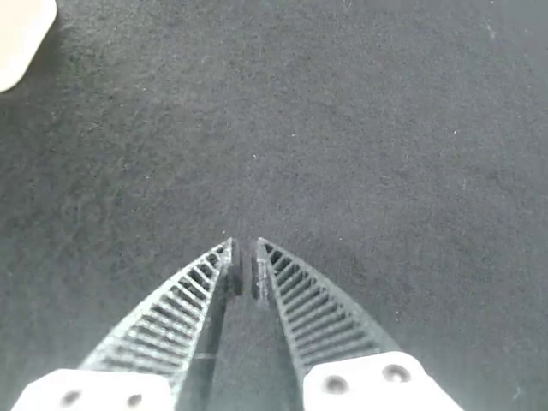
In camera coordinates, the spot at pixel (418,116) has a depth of 22.3 centimeters.
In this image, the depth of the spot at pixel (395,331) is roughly 17.7 centimeters.
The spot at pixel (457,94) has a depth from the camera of 23.4 centimeters.
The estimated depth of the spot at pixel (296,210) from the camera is 19.0 centimeters.
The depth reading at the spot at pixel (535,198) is 21.6 centimeters.
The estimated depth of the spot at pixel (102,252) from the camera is 16.9 centimeters.
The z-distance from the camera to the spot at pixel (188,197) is 18.4 centimeters.
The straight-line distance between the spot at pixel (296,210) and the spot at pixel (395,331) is 7.1 centimeters.
